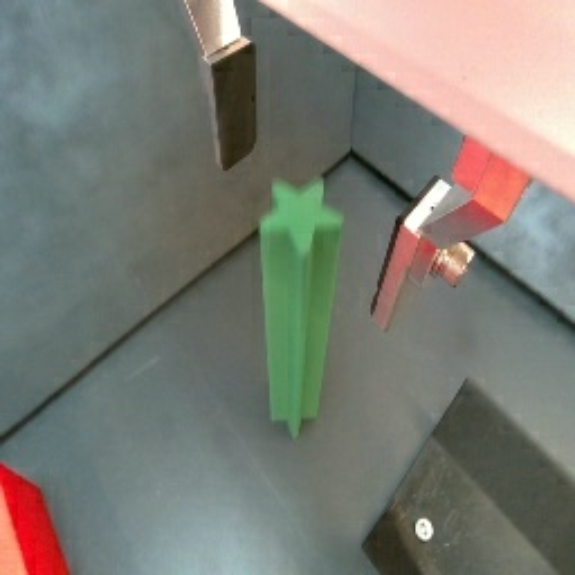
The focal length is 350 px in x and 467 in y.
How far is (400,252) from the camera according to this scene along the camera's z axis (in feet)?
0.403

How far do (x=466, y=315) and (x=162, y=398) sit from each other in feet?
0.855

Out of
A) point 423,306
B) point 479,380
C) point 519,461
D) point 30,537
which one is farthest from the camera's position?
point 423,306

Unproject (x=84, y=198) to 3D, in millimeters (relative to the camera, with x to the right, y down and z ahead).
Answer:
(-154, -54, 273)

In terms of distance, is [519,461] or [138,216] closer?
[519,461]

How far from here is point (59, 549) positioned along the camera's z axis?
22.3cm

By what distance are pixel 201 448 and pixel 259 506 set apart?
0.053 m

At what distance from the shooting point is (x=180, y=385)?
279 mm

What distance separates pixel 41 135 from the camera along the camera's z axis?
0.259 m

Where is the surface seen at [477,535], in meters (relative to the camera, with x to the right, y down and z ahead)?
(0.124, 0.116, 0.220)

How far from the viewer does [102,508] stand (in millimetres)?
237

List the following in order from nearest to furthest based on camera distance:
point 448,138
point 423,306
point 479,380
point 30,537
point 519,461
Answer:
point 30,537 → point 519,461 → point 479,380 → point 423,306 → point 448,138

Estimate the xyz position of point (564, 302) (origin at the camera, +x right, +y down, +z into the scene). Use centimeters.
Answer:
(24.0, 0.8, 29.4)

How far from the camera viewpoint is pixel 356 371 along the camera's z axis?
0.283 metres

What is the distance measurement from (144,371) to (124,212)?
0.326ft

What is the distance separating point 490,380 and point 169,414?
0.253m

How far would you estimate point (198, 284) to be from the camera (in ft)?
1.068

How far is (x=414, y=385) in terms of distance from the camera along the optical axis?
10.89 inches

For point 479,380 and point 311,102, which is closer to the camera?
point 479,380

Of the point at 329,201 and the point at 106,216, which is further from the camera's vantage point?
the point at 329,201

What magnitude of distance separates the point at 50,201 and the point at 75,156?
0.032m

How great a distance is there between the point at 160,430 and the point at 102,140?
6.96 inches

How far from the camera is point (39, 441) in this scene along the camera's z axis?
258 mm
